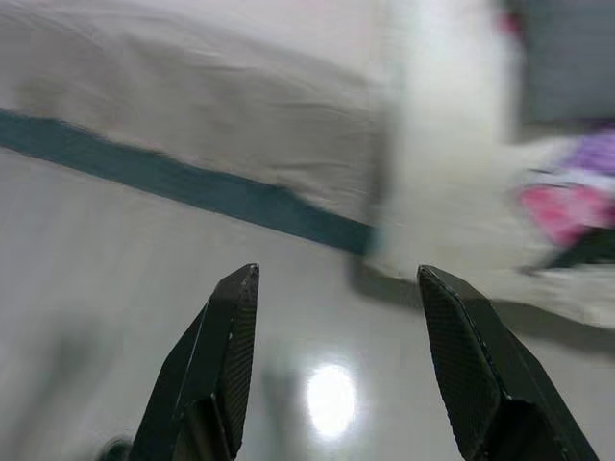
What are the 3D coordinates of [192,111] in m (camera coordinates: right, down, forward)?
(-0.148, -0.147, 0.503)

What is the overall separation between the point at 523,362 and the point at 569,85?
33.3 centimetres

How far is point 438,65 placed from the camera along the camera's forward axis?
1.254 feet

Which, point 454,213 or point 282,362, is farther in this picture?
point 282,362

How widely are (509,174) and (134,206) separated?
0.738 metres

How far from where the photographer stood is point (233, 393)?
79mm

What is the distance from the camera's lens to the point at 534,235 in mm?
401

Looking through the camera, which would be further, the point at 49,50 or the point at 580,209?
the point at 49,50

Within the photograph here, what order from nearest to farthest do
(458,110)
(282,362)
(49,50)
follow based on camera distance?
(458,110), (49,50), (282,362)

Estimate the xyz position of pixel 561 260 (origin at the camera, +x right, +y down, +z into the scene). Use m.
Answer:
(0.268, 0.037, 0.411)

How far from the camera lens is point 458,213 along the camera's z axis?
16.19 inches

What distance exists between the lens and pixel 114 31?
0.436 m

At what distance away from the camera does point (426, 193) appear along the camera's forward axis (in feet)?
1.340

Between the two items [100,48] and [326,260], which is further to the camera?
[326,260]

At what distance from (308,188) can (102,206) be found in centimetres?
52.3

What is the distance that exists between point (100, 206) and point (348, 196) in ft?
1.922

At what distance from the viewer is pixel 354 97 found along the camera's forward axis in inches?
16.30

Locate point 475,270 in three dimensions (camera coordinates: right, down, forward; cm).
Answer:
(19.4, 5.1, 45.1)

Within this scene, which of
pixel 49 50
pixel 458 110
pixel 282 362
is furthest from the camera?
pixel 282 362

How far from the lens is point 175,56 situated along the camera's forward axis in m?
0.436

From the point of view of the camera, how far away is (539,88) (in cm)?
32.9

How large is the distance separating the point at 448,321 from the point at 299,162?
450 mm

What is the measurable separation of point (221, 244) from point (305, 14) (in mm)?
503
